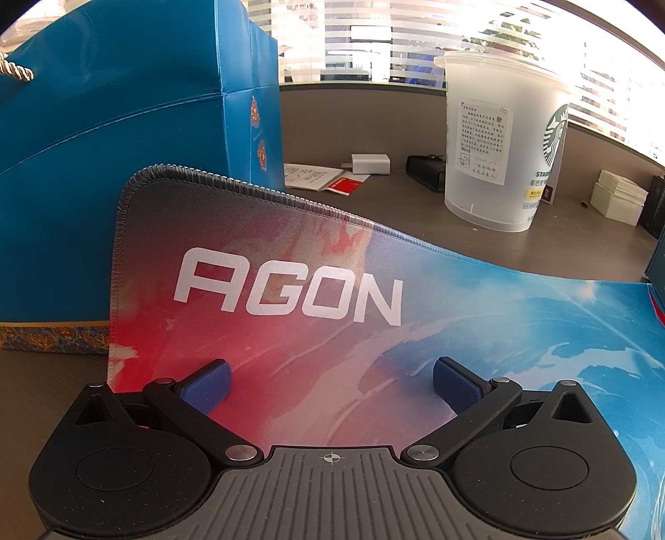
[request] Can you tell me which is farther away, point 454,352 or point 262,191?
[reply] Point 454,352.
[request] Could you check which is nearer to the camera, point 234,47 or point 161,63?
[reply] Point 161,63.
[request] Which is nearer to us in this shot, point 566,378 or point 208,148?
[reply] Point 208,148.
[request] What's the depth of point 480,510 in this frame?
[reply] 0.040 meters.
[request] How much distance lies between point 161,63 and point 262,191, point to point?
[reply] 0.065 meters.
